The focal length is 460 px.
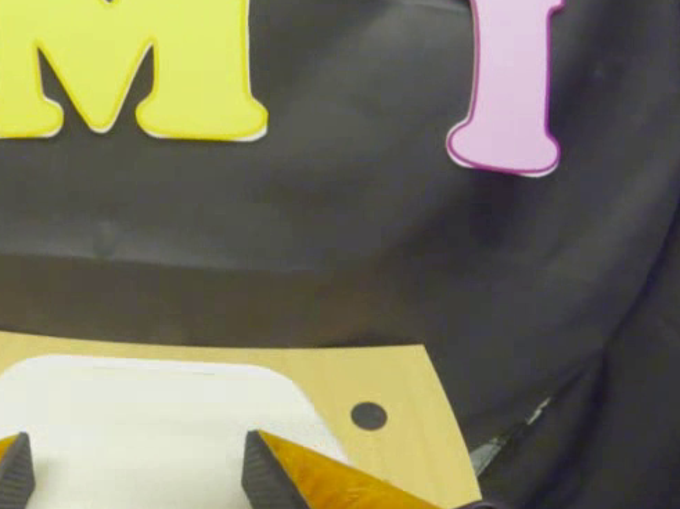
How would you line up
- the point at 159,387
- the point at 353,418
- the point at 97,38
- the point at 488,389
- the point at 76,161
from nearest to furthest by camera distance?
1. the point at 159,387
2. the point at 97,38
3. the point at 76,161
4. the point at 353,418
5. the point at 488,389

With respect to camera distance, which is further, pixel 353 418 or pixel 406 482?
pixel 353 418

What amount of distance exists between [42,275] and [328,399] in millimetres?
459

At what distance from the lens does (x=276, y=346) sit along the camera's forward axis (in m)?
0.689

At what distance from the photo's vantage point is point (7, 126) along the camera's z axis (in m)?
0.386

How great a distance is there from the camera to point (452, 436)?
2.014ft

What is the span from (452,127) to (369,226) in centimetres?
17.2

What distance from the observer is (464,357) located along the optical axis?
0.779m

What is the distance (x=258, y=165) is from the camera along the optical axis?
1.608 feet

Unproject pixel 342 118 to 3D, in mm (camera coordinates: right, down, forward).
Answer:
(12, -167, 478)

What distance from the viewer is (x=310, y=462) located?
0.440 ft

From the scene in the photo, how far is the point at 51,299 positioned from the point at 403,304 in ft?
1.714

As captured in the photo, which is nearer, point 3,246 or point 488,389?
point 3,246

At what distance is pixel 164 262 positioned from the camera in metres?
0.530

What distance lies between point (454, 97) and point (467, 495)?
56.4 cm

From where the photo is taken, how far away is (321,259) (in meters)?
0.574

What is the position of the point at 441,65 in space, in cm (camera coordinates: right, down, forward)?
(13.6, -22.9, 45.8)
